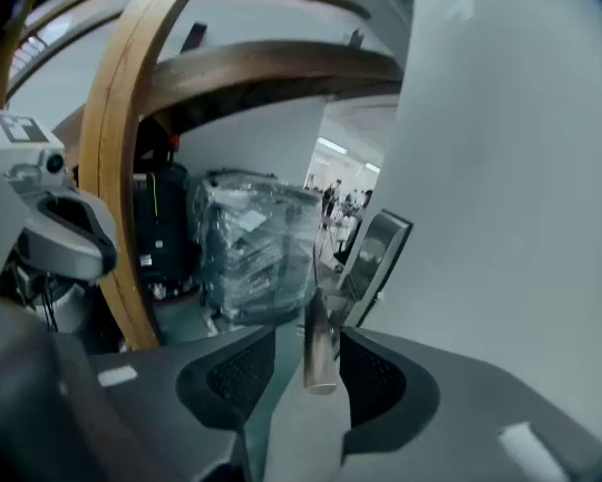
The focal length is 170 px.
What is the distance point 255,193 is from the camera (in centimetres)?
81.8

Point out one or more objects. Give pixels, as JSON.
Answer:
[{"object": "smooth metal handle", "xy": [320, 329]}]

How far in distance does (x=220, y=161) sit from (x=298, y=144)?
1.080 m

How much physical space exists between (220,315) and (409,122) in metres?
1.291

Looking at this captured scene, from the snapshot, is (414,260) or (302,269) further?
(302,269)

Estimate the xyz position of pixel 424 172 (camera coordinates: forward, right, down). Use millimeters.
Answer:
(134, 117, -68)

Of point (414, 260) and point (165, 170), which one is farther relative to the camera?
point (165, 170)

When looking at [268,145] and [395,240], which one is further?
[268,145]

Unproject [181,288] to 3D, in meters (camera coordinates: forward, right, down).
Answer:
(1.213, -1.001, 0.381)

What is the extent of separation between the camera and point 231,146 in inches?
70.05

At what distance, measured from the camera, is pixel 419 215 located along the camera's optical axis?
131 millimetres

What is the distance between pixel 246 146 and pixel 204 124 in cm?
54.9

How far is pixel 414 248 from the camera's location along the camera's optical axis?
13.1 centimetres

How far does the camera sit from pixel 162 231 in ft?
3.272

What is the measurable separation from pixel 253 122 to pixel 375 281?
2301mm

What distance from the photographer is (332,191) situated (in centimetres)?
467.0

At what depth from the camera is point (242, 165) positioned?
1.908 metres

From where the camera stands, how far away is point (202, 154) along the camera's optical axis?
166.0 centimetres
